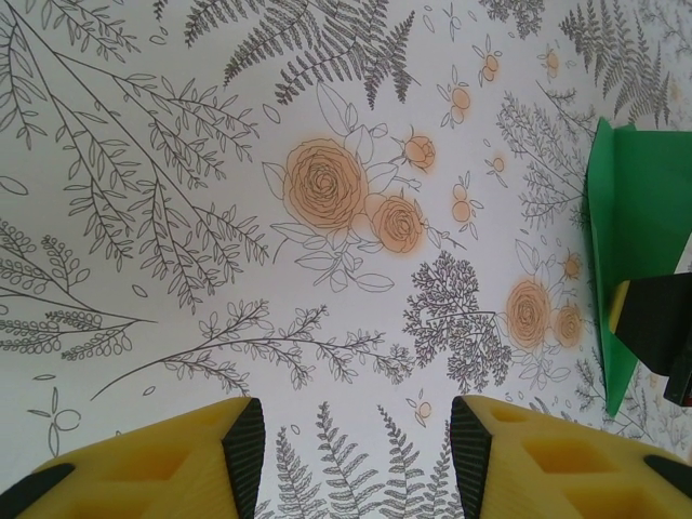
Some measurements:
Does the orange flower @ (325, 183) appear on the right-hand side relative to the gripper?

no

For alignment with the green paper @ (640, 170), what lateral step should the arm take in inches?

right 7.8

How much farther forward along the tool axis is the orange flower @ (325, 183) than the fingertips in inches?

4.2

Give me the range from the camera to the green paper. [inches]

11.3

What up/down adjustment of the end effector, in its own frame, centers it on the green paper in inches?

up 0.1

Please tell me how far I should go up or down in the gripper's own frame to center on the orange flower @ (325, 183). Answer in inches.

up 0.9

